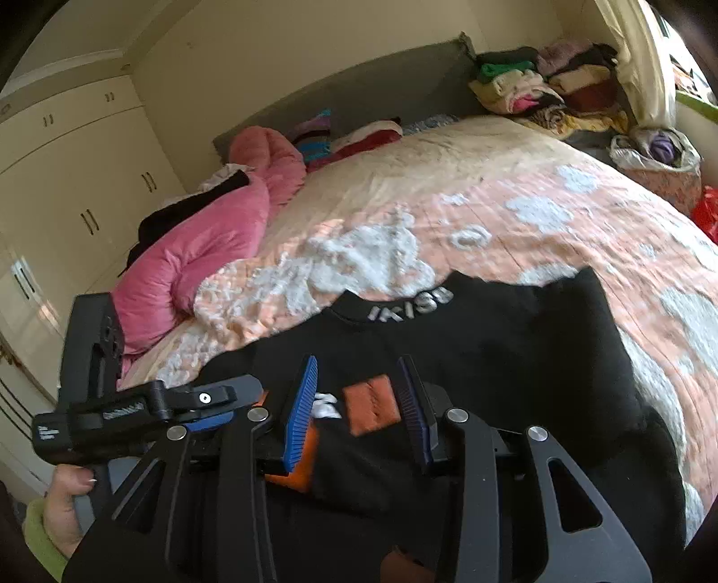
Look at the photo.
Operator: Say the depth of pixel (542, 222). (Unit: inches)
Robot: About 12.8 in.
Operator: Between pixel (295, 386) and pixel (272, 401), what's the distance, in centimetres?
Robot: About 1.1 cm.
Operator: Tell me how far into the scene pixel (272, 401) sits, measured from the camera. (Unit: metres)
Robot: About 0.087 m.
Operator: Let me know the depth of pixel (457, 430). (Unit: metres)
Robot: About 0.069 m.
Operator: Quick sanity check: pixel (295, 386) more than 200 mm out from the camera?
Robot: No.
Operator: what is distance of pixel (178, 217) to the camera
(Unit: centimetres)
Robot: About 73.4 cm.
